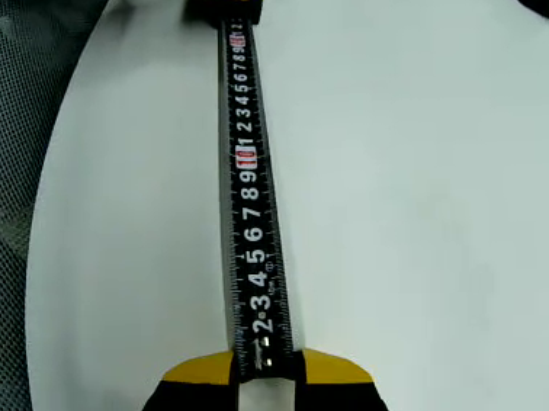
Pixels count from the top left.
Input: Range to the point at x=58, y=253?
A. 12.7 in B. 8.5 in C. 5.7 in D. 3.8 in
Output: C. 5.7 in
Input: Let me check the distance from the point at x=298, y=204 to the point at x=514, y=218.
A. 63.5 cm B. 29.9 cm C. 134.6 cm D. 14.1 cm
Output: D. 14.1 cm
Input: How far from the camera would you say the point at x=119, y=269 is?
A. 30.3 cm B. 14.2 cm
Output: B. 14.2 cm
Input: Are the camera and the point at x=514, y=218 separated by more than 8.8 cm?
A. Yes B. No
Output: A. Yes
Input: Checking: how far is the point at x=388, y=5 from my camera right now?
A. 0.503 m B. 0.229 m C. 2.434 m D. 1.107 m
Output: B. 0.229 m
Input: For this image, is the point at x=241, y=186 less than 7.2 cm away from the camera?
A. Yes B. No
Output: B. No
